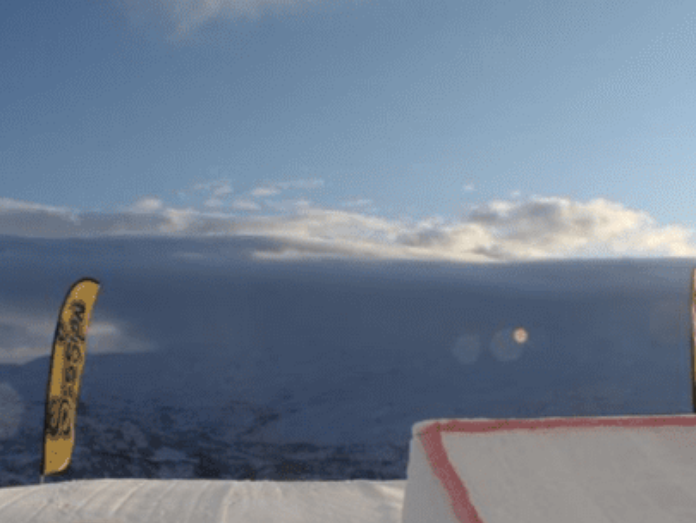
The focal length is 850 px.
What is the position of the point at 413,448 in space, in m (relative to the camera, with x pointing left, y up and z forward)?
(-0.73, -2.12, 9.37)

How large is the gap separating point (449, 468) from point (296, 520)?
455 centimetres

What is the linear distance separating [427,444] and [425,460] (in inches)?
9.0

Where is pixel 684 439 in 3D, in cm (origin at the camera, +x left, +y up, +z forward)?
(-424, -227, 1051)

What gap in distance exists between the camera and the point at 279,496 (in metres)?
14.2

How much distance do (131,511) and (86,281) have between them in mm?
3649

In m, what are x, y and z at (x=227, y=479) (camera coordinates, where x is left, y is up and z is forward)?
(2.35, -4.28, 16.26)

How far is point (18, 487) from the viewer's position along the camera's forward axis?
1514cm

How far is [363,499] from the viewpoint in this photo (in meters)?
14.1

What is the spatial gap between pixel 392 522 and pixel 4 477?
71.2 m

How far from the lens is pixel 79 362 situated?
39.9ft

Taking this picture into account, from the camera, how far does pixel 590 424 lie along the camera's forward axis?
10.4 m

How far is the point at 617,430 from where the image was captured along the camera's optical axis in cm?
1045

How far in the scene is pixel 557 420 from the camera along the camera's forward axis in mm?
10245

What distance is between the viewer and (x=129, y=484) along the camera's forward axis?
15.1 meters

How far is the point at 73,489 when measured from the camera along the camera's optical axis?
14.6 m
